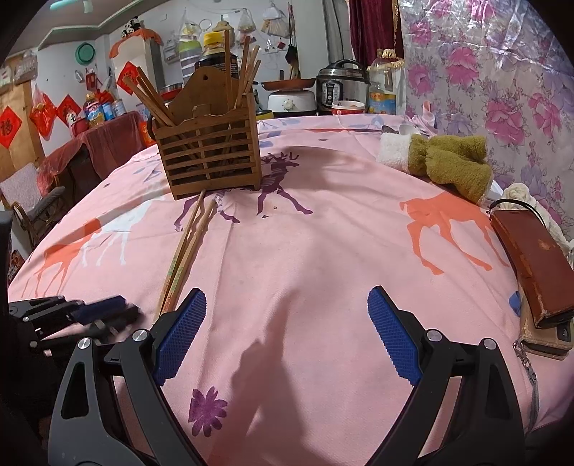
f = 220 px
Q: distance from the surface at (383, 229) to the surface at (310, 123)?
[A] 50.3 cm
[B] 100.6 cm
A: A
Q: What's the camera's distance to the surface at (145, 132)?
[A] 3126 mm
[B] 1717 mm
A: B
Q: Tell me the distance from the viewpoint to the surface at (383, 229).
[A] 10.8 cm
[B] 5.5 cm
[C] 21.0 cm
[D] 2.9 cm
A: C
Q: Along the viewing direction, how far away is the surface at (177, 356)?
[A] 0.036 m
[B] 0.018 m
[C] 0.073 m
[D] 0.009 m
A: C
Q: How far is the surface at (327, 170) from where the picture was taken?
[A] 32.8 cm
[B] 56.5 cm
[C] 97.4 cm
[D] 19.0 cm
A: A
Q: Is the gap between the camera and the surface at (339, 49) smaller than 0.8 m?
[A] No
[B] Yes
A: A
